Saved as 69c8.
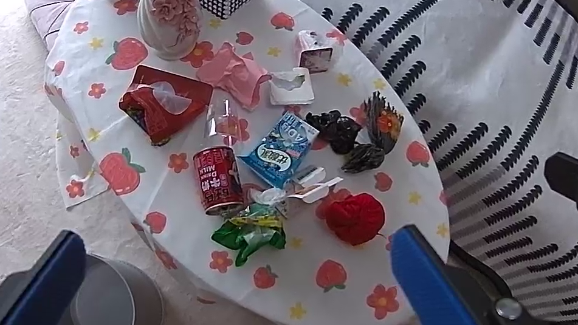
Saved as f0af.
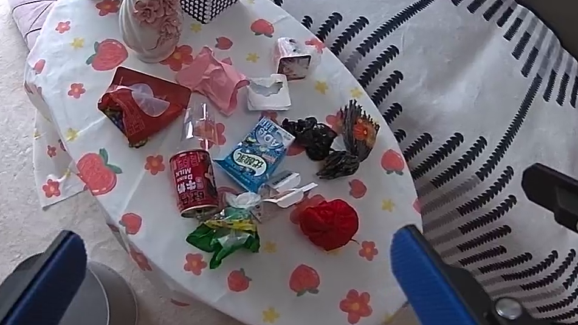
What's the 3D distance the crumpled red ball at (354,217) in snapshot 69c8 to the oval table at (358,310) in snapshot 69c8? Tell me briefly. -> About 15.3 centimetres, straight-line.
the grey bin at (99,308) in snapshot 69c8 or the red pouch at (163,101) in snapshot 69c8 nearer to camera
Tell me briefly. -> The red pouch is the nearer one.
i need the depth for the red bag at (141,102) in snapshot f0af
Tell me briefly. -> It's about 58.7 centimetres away.
